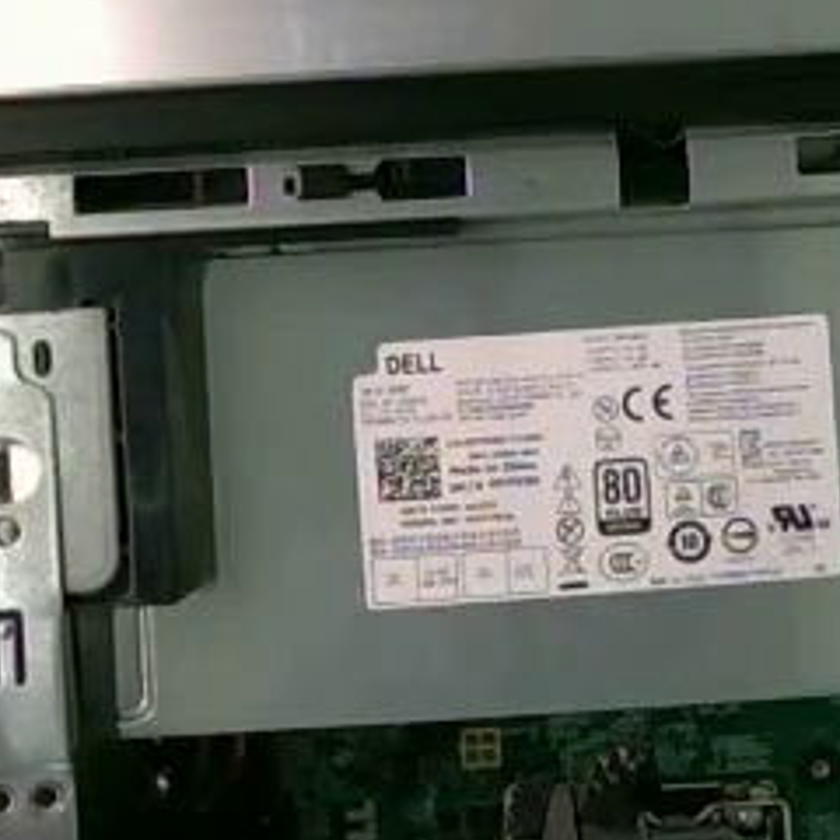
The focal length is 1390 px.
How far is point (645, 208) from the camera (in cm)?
21.6
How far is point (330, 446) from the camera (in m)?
0.222
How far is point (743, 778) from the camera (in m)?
0.361
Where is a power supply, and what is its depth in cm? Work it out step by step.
Position in the image: (526, 495)
Edges: (506, 240), (534, 712)
Span in the image = √((534 − 506)² + (712 − 240)²) = 473 px
True span ≈ 7.6 cm
Depth = focal length × true span / span in the image = 1390 × 7.6 / 473 = 22.3 cm
